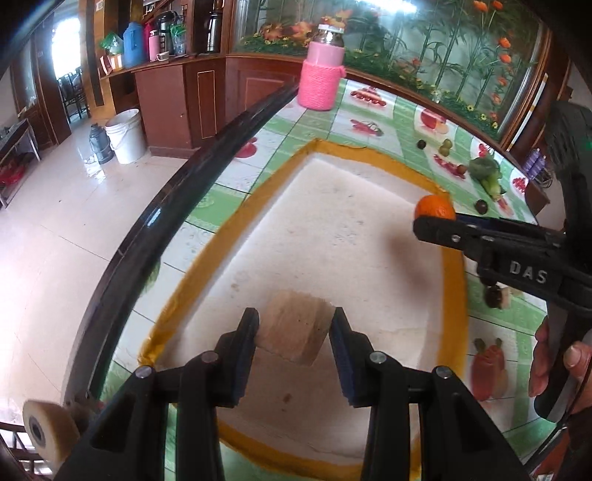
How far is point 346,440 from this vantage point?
0.116 meters

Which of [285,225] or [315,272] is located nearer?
[315,272]

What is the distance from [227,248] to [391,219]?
0.180 m

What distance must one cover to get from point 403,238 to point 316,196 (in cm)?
10.5

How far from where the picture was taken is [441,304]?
0.169m

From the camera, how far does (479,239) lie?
0.086 metres

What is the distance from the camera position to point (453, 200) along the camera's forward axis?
0.295 m

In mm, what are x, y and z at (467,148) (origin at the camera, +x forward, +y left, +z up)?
(444, -493, 300)

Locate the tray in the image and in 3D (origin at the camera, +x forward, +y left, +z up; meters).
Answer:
[453, 281], at (0.164, -0.143, -0.023)

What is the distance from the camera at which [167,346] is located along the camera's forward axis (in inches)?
4.82

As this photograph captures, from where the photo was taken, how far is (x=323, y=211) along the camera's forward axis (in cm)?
22.8

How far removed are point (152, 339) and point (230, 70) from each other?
4.699 ft

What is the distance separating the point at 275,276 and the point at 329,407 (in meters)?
0.109

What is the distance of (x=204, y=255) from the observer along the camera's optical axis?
0.138m

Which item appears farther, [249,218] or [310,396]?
[249,218]

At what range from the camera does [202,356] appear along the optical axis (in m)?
0.073

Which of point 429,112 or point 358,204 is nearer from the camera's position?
point 358,204

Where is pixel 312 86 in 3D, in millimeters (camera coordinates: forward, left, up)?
(339, -37, 316)
